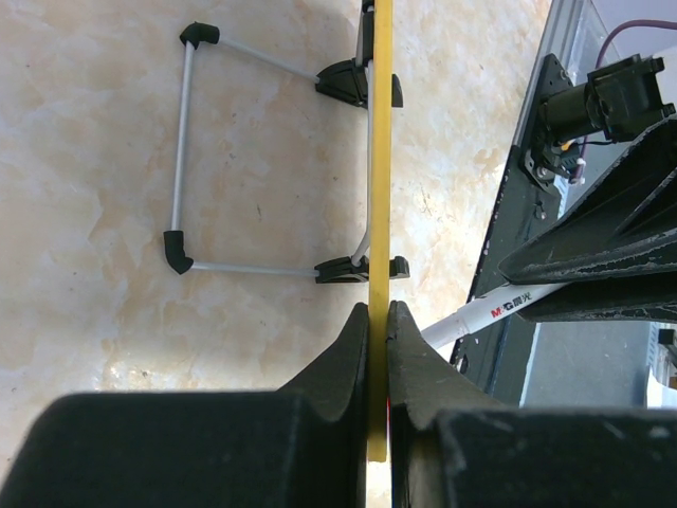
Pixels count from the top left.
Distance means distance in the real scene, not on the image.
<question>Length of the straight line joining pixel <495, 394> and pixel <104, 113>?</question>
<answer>approximately 41.0 centimetres</answer>
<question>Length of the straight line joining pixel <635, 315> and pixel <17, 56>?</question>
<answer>approximately 30.0 centimetres</answer>
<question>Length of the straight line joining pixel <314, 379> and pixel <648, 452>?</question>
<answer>approximately 6.2 centimetres</answer>
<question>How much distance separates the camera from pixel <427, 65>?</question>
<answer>approximately 44.3 centimetres</answer>
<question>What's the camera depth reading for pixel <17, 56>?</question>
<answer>approximately 24.3 centimetres</answer>
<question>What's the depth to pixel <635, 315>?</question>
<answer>approximately 13.7 centimetres</answer>
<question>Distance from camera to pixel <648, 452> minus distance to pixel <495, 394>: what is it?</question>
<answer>approximately -42.4 centimetres</answer>
